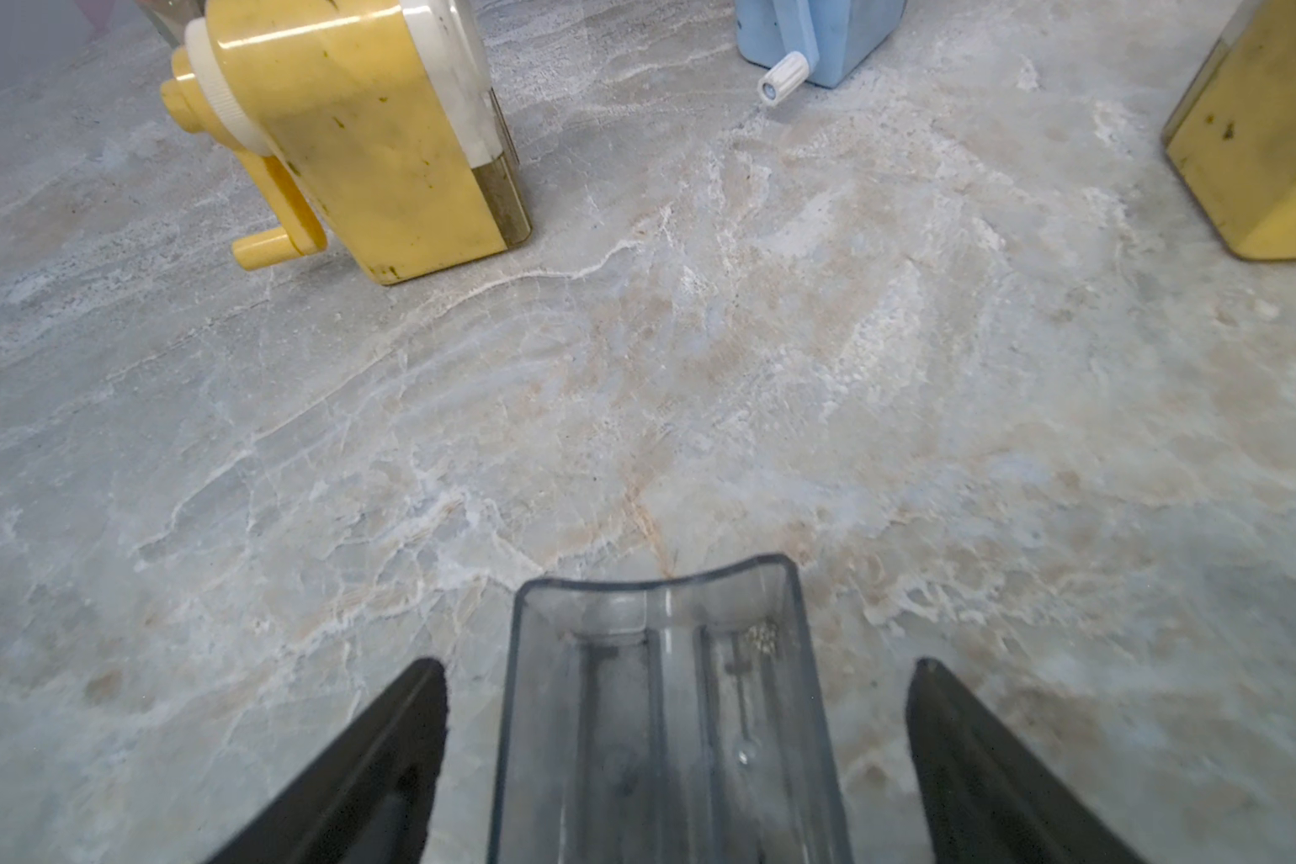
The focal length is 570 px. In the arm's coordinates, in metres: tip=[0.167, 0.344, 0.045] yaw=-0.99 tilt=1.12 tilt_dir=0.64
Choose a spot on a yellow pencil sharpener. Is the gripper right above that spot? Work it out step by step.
Yellow pencil sharpener: at (331, 70)
Spot straight below the gripper: (706, 719)
Error right in the picture ≈ -0.091 m
Error up in the picture ≈ 0.131 m
Picture right, in the arm's axes = (cos(yaw), sin(yaw)) = (cos(-0.99), sin(-0.99)) = (0.549, -0.836)
Picture up, in the arm's axes = (-sin(yaw), cos(yaw)) = (0.836, 0.549)
Move = error right · picture right + error up · picture up = -0.091 · (0.549, -0.836) + 0.131 · (0.836, 0.549) = (0.060, 0.148) m
New position = tip + move = (0.167, 0.344) + (0.060, 0.148) = (0.227, 0.492) m
Distance to move = √(0.060² + 0.148²) = 0.160 m
Lined up (within 0.02 m)? 0.160 ≥ 0.02, so no
